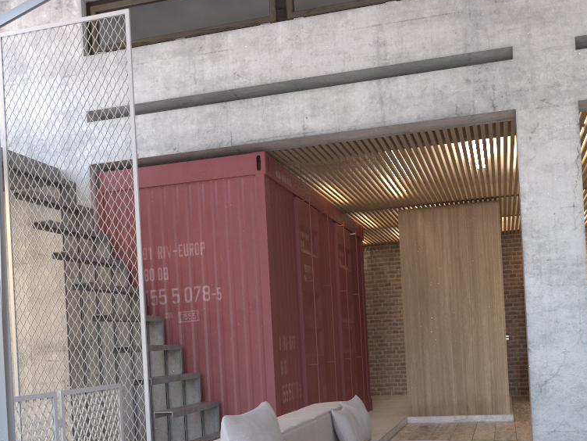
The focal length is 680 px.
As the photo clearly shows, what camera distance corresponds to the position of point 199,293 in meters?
7.04

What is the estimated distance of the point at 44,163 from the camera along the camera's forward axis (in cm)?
737

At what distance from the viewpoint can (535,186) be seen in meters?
6.10

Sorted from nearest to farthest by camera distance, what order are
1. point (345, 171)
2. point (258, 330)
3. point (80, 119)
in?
point (258, 330) → point (80, 119) → point (345, 171)

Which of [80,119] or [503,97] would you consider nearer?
[503,97]

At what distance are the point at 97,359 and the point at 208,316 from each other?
129 centimetres

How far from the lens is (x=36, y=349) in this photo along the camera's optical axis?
7380 millimetres

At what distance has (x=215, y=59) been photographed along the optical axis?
23.8ft

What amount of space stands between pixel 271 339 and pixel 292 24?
3047 mm

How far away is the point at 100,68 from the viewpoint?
7633mm

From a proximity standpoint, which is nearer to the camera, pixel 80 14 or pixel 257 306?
pixel 257 306

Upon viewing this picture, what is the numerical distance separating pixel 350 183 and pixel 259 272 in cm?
251

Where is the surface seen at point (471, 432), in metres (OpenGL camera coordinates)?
(2.30, -2.71, -8.45)

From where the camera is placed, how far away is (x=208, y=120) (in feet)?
23.5

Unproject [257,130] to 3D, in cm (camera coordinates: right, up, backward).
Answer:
(-34, 85, -699)

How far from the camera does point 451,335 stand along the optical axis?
388 inches

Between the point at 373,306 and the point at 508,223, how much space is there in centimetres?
340

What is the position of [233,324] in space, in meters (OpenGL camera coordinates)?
(-0.61, -1.05, -6.89)

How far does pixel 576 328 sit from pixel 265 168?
3321 mm

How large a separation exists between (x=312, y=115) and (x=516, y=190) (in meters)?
4.10

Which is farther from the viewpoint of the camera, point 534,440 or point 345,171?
point 345,171

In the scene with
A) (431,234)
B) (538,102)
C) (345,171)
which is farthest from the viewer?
(431,234)

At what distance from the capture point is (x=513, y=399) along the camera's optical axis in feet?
41.3
